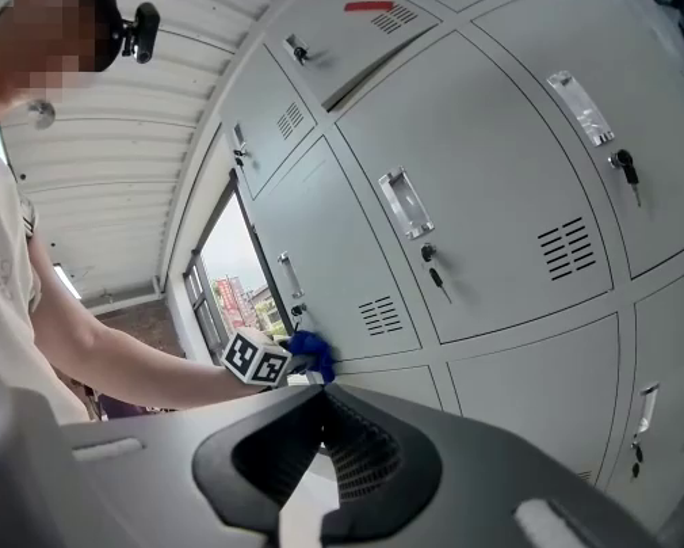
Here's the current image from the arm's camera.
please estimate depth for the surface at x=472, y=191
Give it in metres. Close to 0.239 m.
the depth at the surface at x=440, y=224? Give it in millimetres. The depth is 269 mm.
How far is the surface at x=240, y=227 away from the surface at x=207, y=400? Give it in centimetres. Best guess: 203.9 cm.
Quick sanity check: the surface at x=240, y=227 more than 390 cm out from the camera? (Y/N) N
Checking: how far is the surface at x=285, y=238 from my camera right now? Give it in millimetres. 445 mm from the camera.
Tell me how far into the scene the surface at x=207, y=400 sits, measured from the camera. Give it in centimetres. Depth: 24.5 cm.
